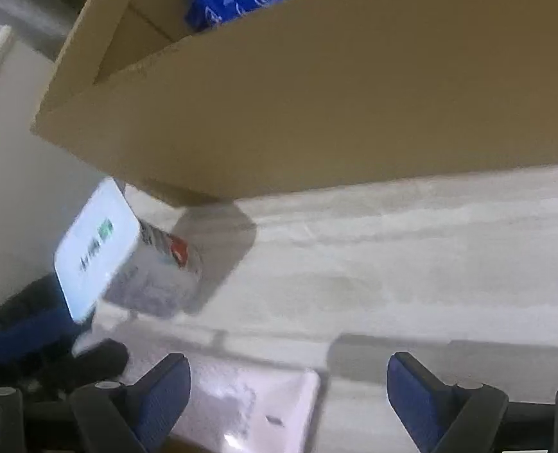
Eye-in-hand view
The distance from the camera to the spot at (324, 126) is 18 cm.
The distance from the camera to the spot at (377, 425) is 18 cm.
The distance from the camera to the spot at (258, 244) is 25 cm.
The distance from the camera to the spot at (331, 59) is 15 cm.
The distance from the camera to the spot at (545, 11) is 10 cm.
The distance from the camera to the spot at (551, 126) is 15 cm.
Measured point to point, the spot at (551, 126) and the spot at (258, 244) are 15 cm apart.
